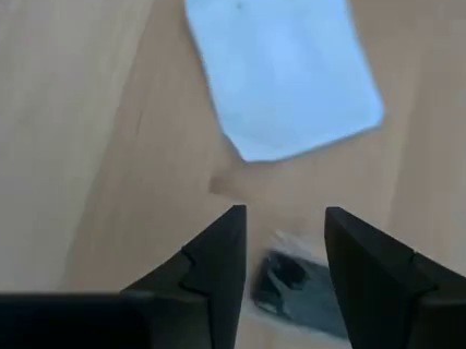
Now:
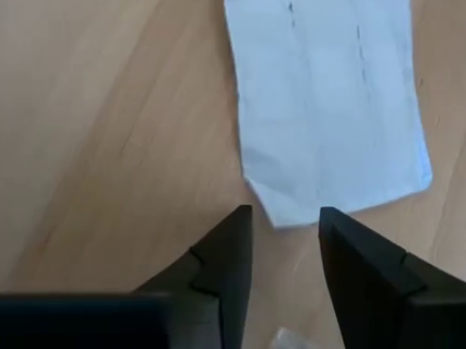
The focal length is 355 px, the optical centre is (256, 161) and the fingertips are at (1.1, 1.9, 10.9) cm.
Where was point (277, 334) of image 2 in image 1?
[275, 232]
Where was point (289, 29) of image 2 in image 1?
[244, 21]
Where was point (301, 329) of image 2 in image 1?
[293, 230]
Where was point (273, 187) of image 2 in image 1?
[247, 137]
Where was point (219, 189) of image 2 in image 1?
[208, 146]
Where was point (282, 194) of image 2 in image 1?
[254, 141]
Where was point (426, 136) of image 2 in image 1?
[374, 80]
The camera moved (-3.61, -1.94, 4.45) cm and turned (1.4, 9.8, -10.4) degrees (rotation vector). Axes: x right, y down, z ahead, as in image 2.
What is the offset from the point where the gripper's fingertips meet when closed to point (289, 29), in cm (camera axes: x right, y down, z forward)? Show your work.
In image 1: (244, 21)
Lens distortion: small
Without the rotation = (244, 21) rotated by (-1.4, -9.8, 10.4) degrees = (208, 24)
Disparity in x = 208 - 289 = -81 px
Pixels from centre = 208 - 256 = -48 px
Depth = (focal length × move right - pixels from centre × move ahead) / disparity = (355 × (-3.61) - (-48) × 4.45) / (-81) = (-1281.55 - (-213.6)) / (-81) = -1067.95 / (-81) = 13.2 cm
Right of the camera = (x - centre x) × depth / focal length = (289 - 256) × 13.2 / 355 = 1.2 cm
Down from the camera = (y - centre y) × depth / focal length = (29 - 161) × 13.2 / 355 = -4.9 cm
From the fingertips = (right, down, depth) - fingertips = (1.2, -4.9, 13.2) - (1.1, 1.9, 10.9) = (0.1, -6.8, 2.3) cm
Would the fingertips close on that exact spot? no
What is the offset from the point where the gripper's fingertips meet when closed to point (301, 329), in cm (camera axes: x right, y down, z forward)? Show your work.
In image 1: (293, 230)
Lens distortion: small
Without the rotation = (293, 230) rotated by (-1.4, -9.8, 10.4) degrees = (219, 239)
Disparity in y = 239 - 329 = -90 px
Pixels from centre = 239 - 161 = 78 px
Depth = (focal length × move down - pixels from centre × move ahead) / disparity = (355 × (-1.94) - 78 × 4.45) / (-90) = (-688.7 - 347.1) / (-90) = -1035.8 / (-90) = 11.5 cm
Right of the camera = (x - centre x) × depth / focal length = (301 - 256) × 11.5 / 355 = 1.5 cm
Down from the camera = (y - centre y) × depth / focal length = (329 - 161) × 11.5 / 355 = 5.4 cm
From the fingertips = (right, down, depth) - fingertips = (1.5, 5.4, 11.5) - (1.1, 1.9, 10.9) = (0.4, 3.5, 0.6) cm
Would the fingertips close on that exact spot? no
